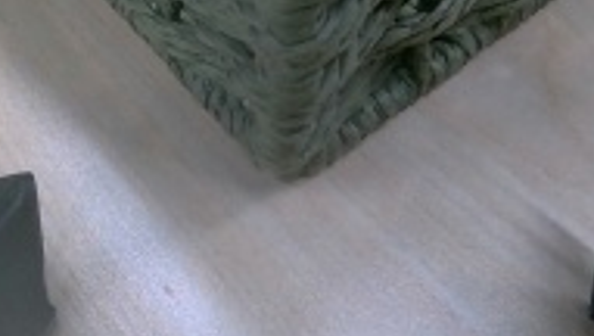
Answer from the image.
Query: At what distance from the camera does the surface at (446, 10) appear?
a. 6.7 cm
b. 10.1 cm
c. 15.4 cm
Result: b
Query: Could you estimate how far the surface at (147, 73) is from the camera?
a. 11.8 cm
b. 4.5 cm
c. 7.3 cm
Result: a
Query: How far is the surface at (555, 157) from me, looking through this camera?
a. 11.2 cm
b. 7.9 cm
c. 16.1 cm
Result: a
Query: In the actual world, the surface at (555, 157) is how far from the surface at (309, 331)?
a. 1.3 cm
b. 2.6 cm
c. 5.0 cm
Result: c
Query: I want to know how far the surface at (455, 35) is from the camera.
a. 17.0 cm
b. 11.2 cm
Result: b
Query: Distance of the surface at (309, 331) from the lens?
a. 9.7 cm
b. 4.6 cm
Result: a
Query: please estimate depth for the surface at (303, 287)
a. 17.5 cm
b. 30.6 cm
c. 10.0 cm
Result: c
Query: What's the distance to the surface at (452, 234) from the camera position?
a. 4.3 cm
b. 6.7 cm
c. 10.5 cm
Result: c
